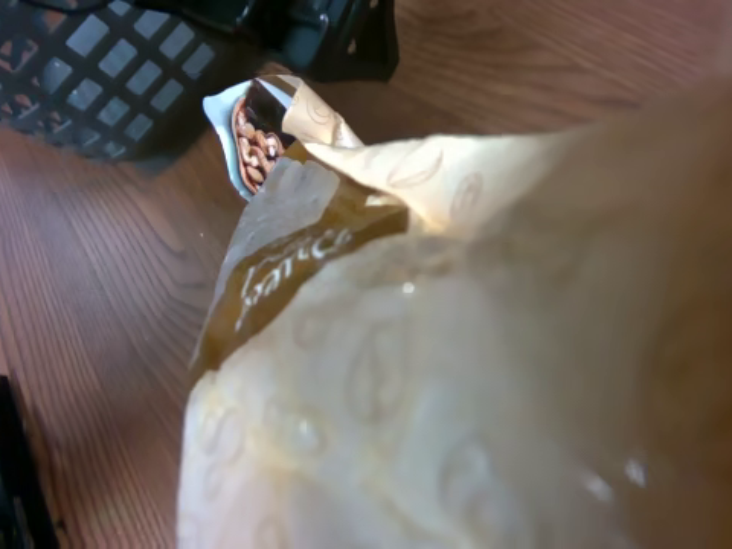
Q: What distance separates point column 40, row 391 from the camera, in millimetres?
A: about 441 mm
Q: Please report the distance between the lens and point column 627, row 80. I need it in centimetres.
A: about 28.7 cm
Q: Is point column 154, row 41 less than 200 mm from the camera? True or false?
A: false
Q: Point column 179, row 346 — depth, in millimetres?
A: about 382 mm
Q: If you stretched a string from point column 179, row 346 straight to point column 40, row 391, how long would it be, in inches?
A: about 6.2 in
